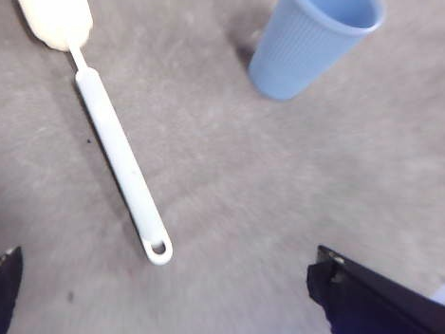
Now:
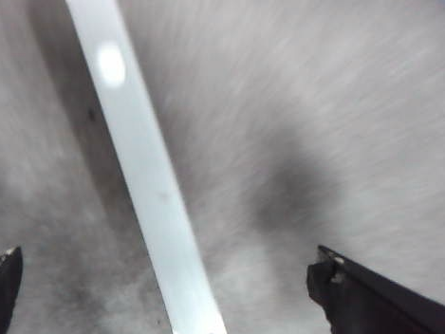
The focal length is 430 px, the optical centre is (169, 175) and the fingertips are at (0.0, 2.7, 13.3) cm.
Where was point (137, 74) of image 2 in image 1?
[116, 119]
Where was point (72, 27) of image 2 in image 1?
[78, 97]
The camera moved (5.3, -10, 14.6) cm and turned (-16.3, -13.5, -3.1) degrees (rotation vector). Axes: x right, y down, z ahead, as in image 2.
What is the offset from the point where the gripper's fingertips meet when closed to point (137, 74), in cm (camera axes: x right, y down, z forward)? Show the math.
Match in image 1: (116, 119)
Lens distortion: small
Without the rotation = (116, 119) rotated by (16.3, 13.5, 3.1) degrees = (225, -15)
Shift in y = -15 - 74 = -89 px
Pixels from centre = -15 - 175 = -190 px
Depth = (focal length * move down - pixels from centre * move ahead) / shift = (430 * (-10) - (-190) * 14.6) / (-89) = (-4300 - (-2774)) / (-89) = -1526 / (-89) = 17.1 cm
Right of the camera = (x - centre x) * depth / focal length = (137 - 169) * 17.1 / 430 = -1.3 cm
Down from the camera = (y - centre y) * depth / focal length = (74 - 175) * 17.1 / 430 = -4.0 cm
From the fingertips = (right, down, depth) - fingertips = (-1.3, -4.0, 17.1) - (0.0, 2.7, 13.3) = (-1.3, -6.7, 3.8) cm
Between the fingers? no
